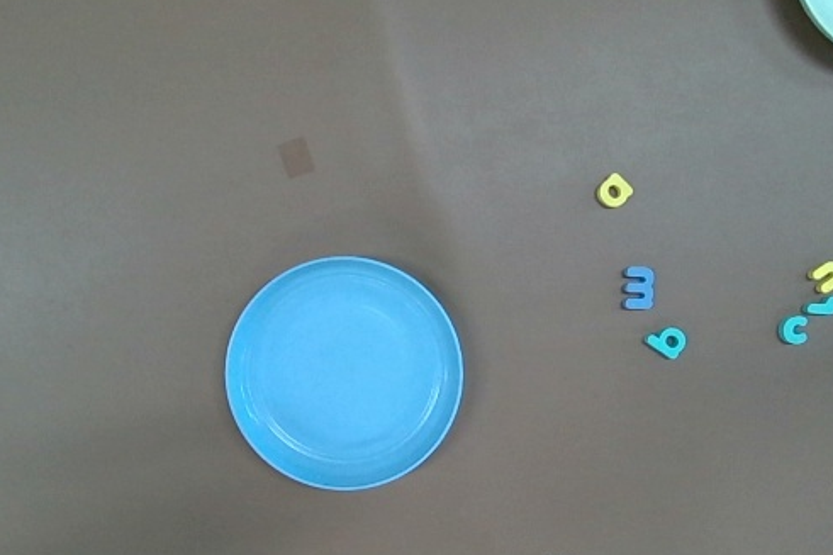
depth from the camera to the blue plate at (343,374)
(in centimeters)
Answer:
Around 56.9 centimeters
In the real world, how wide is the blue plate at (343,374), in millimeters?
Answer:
Around 200 millimeters
